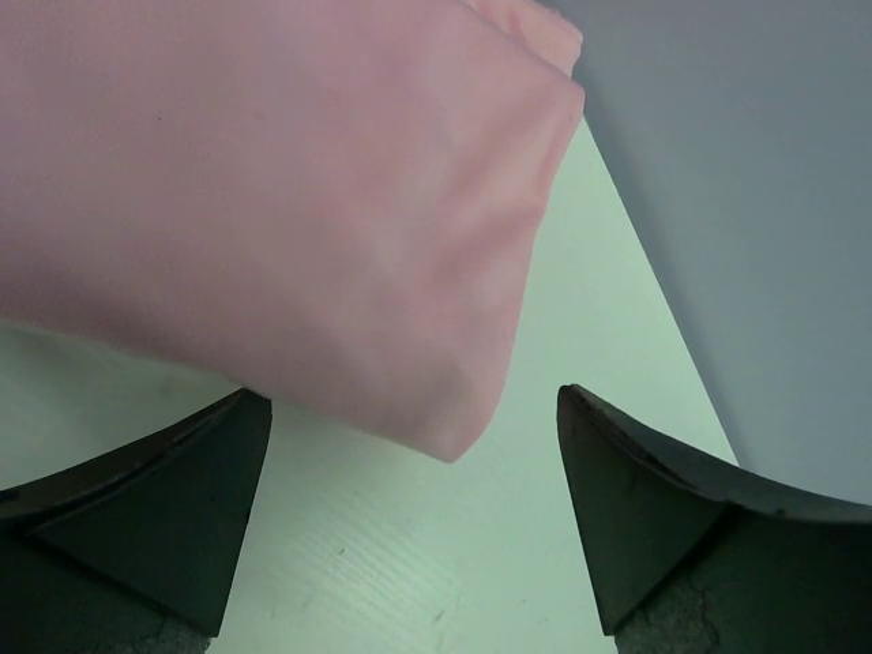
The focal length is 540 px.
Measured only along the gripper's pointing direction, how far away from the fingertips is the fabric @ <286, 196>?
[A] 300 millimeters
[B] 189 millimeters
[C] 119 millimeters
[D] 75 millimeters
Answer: D
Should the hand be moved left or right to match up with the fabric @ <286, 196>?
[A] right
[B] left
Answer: B
